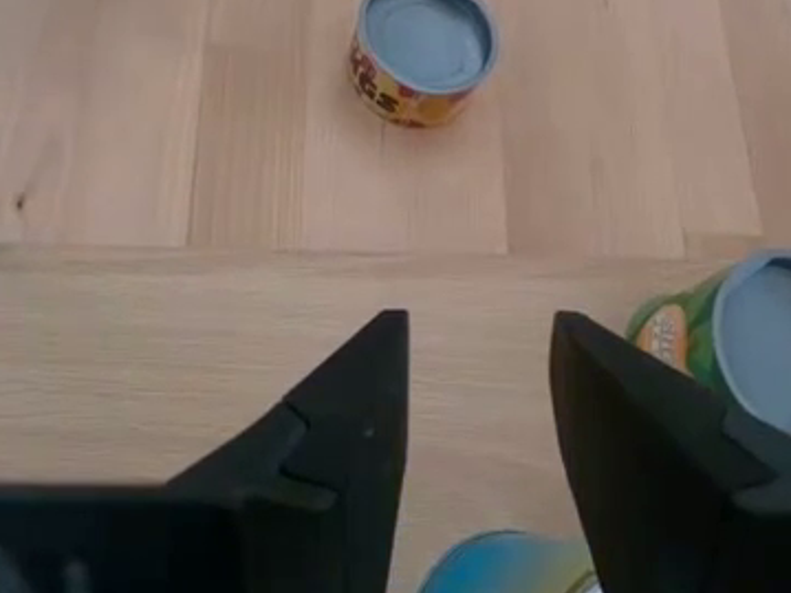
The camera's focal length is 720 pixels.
Prompt: Report the distance the can at <424, 51> lies ahead of the fingertips along the gripper's heading.
A) 0.084 m
B) 0.232 m
C) 0.139 m
Response: B) 0.232 m

Prompt: My fingers vs the can at <424, 51>: how far apart, left to right?
Response: Left: 0.006 m.

Prompt: tell me up or down in the wrist image to point at the can at <424, 51>
A) up
B) down
Response: A) up

